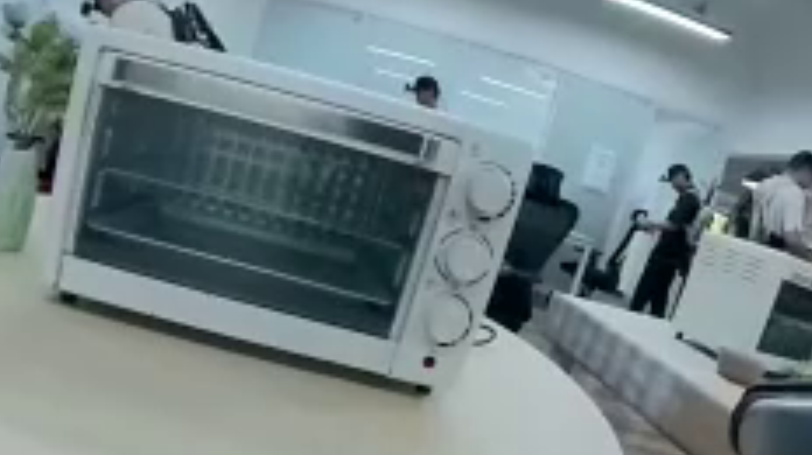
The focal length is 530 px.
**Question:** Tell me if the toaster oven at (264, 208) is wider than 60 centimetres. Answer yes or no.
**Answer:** no

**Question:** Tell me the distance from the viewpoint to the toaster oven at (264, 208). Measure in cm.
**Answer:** Looks like 50 centimetres.

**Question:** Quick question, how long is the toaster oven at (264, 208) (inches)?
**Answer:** 17 inches end to end.

